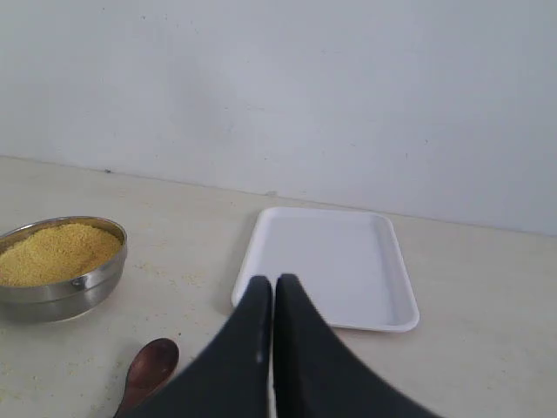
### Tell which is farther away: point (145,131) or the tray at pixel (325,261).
point (145,131)

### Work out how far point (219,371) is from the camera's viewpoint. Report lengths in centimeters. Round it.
7 cm

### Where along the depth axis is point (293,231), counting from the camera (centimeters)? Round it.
62 cm

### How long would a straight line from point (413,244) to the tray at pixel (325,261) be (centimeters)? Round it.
14 cm

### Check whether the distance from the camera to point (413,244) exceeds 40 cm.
yes

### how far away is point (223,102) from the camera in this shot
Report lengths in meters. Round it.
0.69 m

